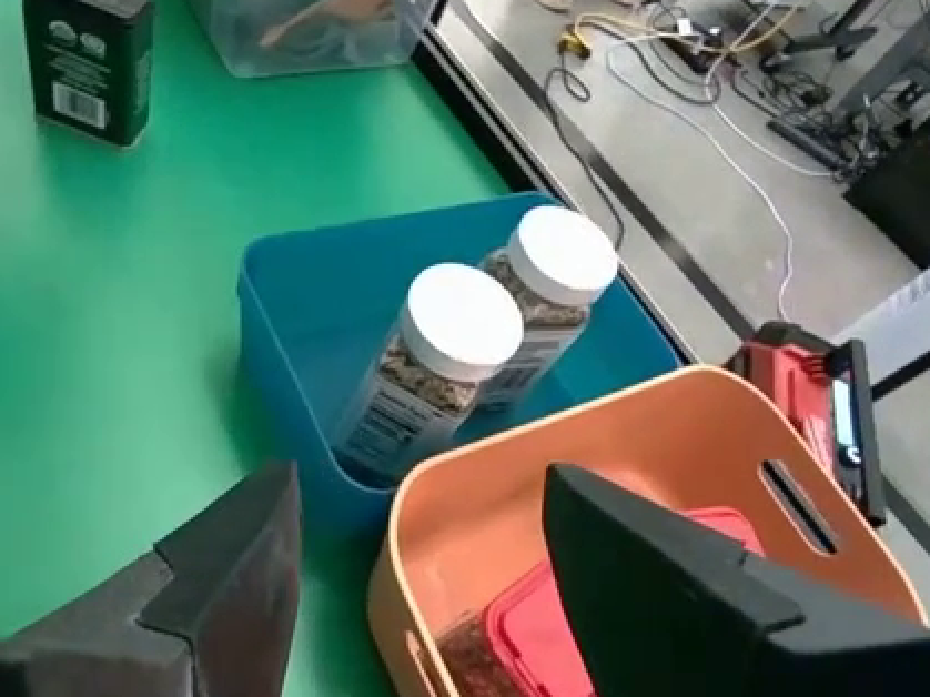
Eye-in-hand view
How far must I push the gripper forward so the fingertips line up with the orange bin at (684, 436)?
Options: 22 centimeters | 47 centimeters
22 centimeters
fingertips to the blue bin at (322, 283) under 10 centimeters?
Options: No | Yes
No
For the next grasp on the orange bin at (684, 436), shift left or shift right?
Options: left | right
right
